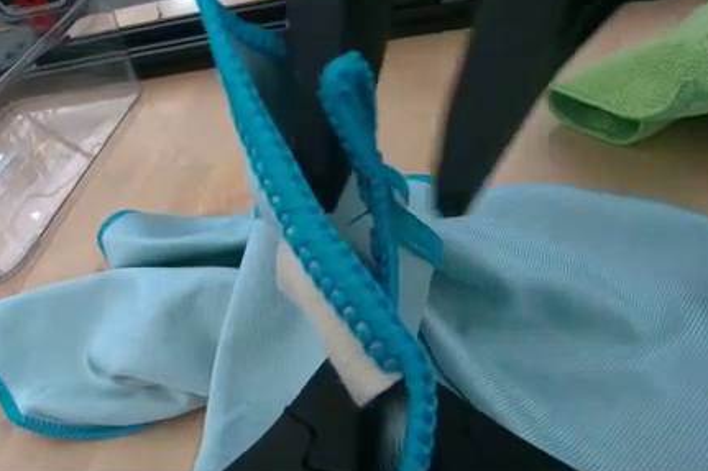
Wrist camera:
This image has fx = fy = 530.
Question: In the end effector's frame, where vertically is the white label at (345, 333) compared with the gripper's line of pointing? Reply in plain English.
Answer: Go 2.2cm up.

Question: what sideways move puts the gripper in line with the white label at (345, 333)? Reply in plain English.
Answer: Estimate: 0.6cm to the left.

